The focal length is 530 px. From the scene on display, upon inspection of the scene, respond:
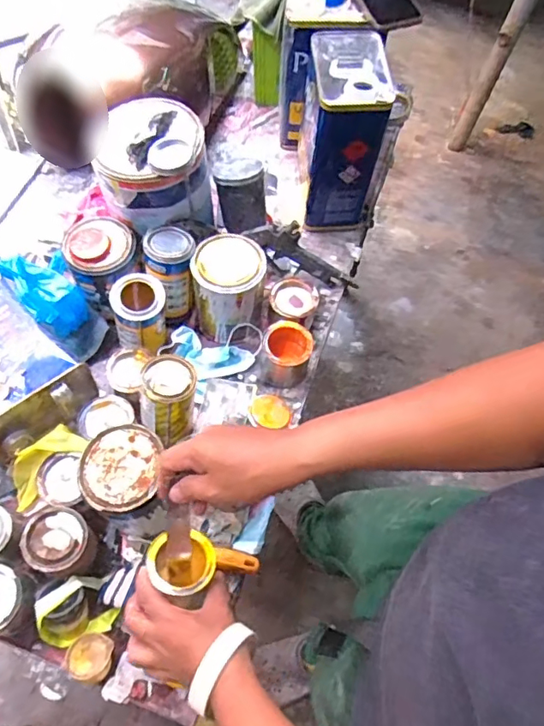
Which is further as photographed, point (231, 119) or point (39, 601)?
point (231, 119)

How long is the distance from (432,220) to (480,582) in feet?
6.01

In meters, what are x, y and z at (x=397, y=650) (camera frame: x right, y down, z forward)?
(0.090, 0.208, 0.387)

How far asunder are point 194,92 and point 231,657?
3.142ft

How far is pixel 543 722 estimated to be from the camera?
0.26 metres

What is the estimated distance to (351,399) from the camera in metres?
1.64

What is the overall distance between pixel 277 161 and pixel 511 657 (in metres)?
0.97

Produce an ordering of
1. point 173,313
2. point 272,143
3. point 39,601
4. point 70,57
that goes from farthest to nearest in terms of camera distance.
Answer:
point 70,57, point 272,143, point 173,313, point 39,601

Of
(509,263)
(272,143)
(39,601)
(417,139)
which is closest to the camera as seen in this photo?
(39,601)

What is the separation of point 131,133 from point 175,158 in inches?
3.44

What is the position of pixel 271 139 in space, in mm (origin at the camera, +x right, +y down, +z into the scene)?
(-4, -455, 1096)

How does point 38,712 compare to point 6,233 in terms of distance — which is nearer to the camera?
point 6,233

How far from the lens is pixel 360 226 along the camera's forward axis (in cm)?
98.3

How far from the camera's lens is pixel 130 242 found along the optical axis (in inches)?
30.76

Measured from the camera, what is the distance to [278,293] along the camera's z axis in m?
0.82

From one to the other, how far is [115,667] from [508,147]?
2353 millimetres

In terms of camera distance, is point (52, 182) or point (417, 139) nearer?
point (52, 182)

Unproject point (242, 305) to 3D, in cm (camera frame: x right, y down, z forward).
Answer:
(-4.5, -8.3, 77.0)

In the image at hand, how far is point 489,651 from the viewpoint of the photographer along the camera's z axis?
0.996 ft

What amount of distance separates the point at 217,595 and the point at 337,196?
663 mm

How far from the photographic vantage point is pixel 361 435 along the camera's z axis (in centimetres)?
43.4

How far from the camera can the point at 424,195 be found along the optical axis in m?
2.06

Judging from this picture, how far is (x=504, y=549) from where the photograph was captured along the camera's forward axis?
1.135ft
